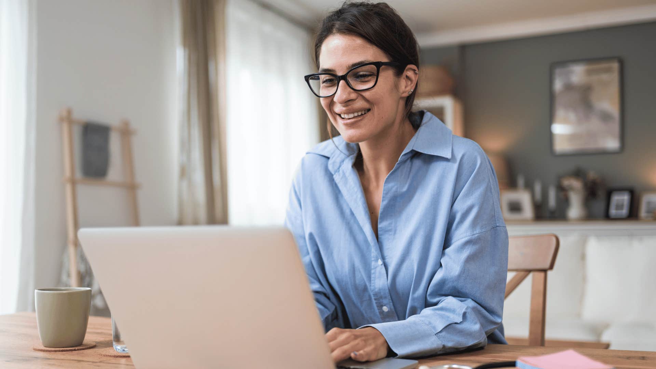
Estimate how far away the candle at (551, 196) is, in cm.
526.2
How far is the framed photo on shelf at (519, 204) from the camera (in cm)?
512.1
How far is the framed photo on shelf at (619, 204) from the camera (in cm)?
495.7
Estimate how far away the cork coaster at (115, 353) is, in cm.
92.1
